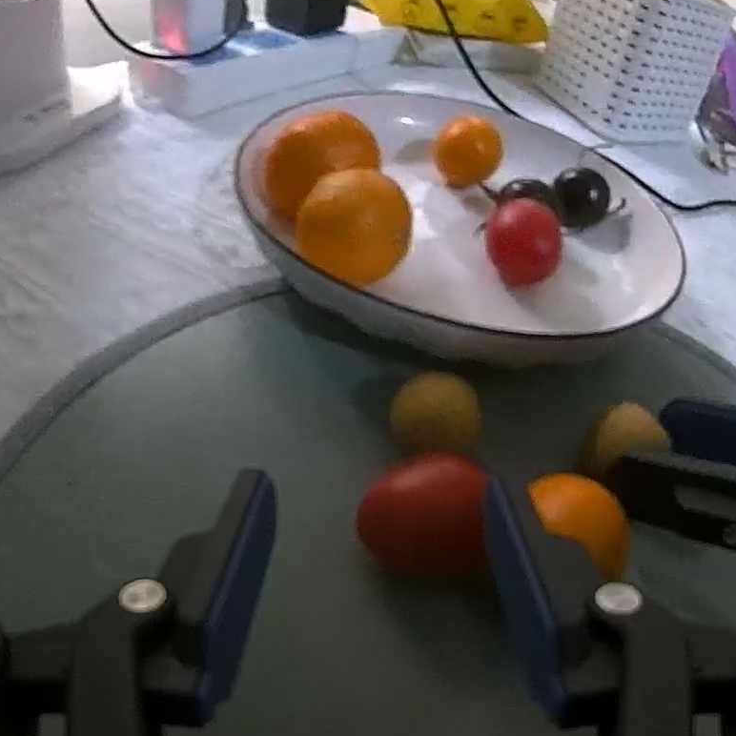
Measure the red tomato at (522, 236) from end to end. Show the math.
Physical size ~ 2.9 cm
Opposite edges: (505, 203), (543, 278)
Size in pixels = sqrt((543 - 505)**2 + (278 - 203)**2) = 84 px
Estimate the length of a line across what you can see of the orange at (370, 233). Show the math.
Physical size ~ 3.6 cm
Opposite edges: (306, 196), (406, 253)
Size in pixels = sqrt((406 - 306)**2 + (253 - 196)**2) = 115 px
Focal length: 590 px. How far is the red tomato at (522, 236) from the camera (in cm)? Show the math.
Distance from the camera = focal length * physical size / size in pixels = 590 * 2.9 / 84 = 20.4 cm
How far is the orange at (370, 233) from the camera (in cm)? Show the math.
Distance from the camera = focal length * physical size / size in pixels = 590 * 3.6 / 115 = 18.5 cm
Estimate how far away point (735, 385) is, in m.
0.20
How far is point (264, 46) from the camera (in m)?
0.30
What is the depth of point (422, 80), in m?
0.36
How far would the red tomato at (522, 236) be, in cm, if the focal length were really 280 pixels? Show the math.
Distance from the camera = focal length * physical size / size in pixels = 280 * 2.9 / 84 = 9.7 cm
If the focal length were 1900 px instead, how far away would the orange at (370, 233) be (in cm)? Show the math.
Distance from the camera = focal length * physical size / size in pixels = 1900 * 3.6 / 115 = 59.5 cm
